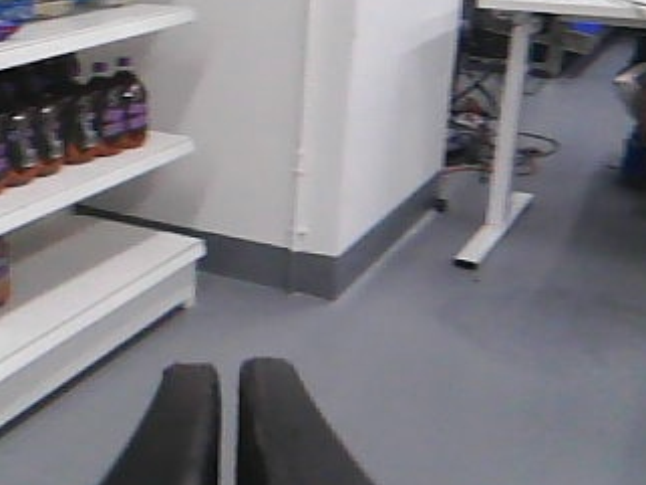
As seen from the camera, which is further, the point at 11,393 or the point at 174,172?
the point at 174,172

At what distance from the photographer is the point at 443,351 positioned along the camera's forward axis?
232.1 centimetres

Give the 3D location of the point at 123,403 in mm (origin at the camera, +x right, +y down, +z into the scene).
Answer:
(-399, 323, 1982)

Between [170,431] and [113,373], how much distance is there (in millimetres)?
2061

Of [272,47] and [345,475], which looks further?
[272,47]

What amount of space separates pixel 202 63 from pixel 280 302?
0.628 metres

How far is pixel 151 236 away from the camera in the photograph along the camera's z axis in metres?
2.371

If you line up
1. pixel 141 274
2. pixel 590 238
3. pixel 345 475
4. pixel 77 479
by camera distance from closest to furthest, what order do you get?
pixel 345 475, pixel 77 479, pixel 141 274, pixel 590 238

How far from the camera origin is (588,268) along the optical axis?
2.876 m

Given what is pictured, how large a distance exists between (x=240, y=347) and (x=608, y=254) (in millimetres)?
1258

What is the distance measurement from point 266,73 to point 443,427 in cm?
93.5

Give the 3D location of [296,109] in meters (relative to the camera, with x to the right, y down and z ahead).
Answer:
(-0.064, -0.323, 2.407)

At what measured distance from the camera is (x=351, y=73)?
7.701 ft

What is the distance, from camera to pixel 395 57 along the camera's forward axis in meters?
2.603

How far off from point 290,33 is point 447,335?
80.4 cm

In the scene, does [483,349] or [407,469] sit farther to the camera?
[483,349]

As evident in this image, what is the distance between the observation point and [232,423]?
180.0cm

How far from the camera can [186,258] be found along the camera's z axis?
90.33 inches

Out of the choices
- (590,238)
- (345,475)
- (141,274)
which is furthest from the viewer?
(590,238)

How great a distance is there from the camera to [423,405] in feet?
6.829

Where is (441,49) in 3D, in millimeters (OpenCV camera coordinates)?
(350, -575, 2980)

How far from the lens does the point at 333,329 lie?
7.836ft

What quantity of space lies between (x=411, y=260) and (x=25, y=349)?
130.9cm
